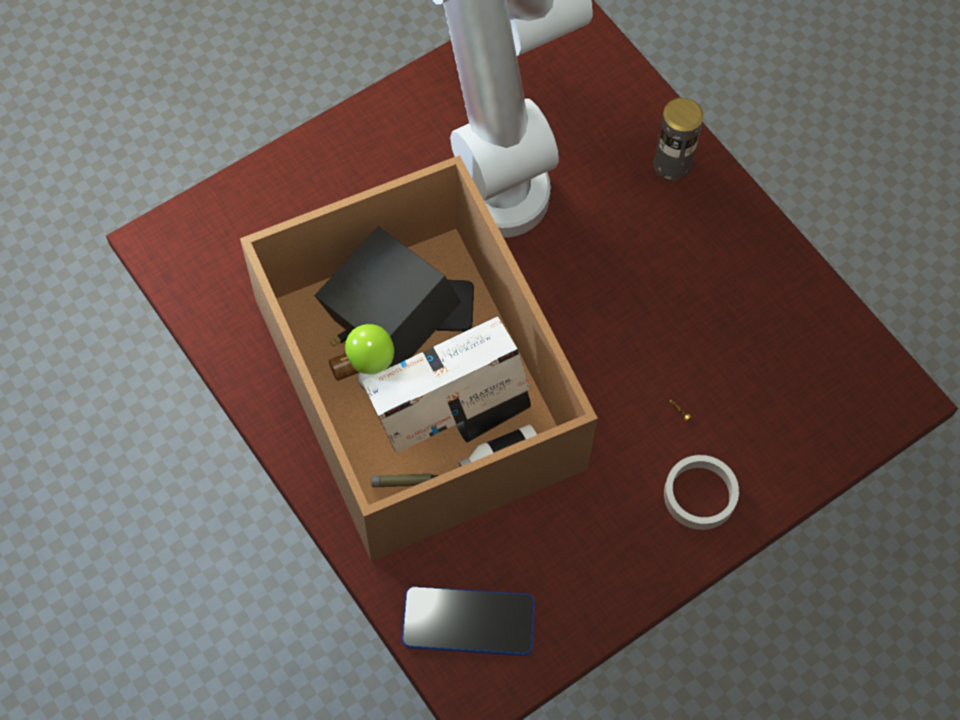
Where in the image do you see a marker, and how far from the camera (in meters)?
(400,480), 2.035 meters

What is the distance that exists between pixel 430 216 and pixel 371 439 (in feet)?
1.02

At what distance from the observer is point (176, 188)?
3076 mm

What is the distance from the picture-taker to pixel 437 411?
1.97 metres

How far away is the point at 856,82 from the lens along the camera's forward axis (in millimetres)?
3196

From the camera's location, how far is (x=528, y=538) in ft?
6.64

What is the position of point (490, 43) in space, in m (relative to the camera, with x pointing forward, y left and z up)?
(1.955, -0.013, 0.384)

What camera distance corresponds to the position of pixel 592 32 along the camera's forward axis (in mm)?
2350

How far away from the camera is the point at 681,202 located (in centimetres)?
223.1

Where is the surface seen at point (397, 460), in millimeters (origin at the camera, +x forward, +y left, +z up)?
(2062, 106, -129)

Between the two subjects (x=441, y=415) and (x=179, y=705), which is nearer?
(x=441, y=415)

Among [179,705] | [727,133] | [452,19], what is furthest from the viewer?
[727,133]

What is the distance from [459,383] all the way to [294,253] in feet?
0.98

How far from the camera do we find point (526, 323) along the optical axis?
2.02 m

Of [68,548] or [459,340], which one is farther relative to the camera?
[68,548]

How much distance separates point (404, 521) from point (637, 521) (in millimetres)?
308

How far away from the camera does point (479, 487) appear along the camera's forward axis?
1.94 m

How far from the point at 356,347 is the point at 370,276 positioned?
5.42 inches
